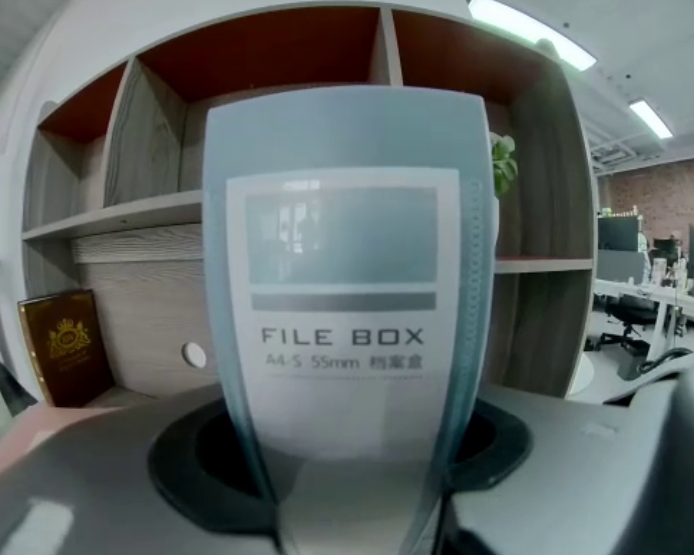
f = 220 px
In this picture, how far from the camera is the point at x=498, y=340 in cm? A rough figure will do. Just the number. 33
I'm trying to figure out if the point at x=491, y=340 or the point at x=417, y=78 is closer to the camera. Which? point at x=417, y=78
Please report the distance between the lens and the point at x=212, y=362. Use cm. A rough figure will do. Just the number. 31
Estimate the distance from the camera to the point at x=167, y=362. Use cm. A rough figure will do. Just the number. 31
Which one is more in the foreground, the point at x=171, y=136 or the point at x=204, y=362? point at x=171, y=136
